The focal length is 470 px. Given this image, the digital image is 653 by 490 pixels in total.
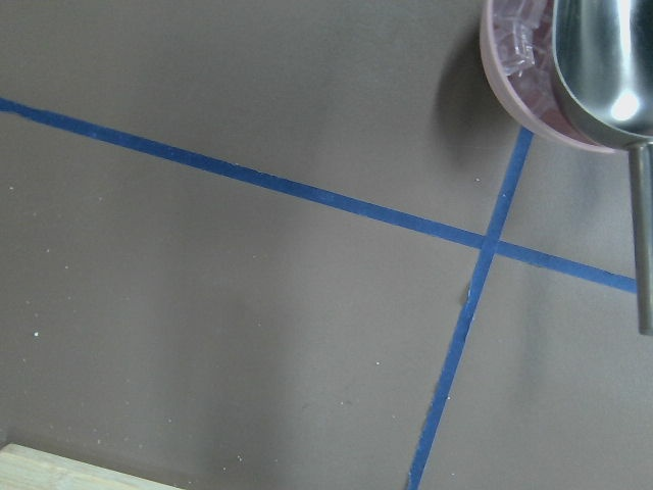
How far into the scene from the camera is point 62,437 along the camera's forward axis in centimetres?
34.7

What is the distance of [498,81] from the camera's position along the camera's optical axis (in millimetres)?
263

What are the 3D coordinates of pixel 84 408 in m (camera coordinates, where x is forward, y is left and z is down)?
(0.345, 0.179, 0.121)

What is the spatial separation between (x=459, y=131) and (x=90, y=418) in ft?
1.105

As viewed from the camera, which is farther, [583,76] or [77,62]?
[77,62]

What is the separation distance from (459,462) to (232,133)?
0.948ft

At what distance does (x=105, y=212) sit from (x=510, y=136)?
288mm

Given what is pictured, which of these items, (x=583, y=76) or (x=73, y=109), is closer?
(x=583, y=76)

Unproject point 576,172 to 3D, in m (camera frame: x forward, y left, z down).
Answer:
(0.328, -0.174, -0.050)

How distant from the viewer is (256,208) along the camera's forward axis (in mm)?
332

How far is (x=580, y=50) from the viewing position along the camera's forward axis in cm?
23.8

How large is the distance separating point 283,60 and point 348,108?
2.18 inches

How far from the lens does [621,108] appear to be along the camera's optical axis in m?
0.239

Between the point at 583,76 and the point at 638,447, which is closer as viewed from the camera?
the point at 583,76

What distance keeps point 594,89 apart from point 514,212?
0.358ft

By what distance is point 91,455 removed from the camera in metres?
0.348

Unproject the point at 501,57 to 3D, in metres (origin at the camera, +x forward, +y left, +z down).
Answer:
(0.282, -0.104, -0.111)

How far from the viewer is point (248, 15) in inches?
12.64

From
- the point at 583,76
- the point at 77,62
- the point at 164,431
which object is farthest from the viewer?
the point at 164,431

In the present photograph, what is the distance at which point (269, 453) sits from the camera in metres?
0.347

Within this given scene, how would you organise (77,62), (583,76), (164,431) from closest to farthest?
(583,76) → (77,62) → (164,431)

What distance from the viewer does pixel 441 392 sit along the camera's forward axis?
13.47 inches

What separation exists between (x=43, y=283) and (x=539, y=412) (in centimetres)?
37.0
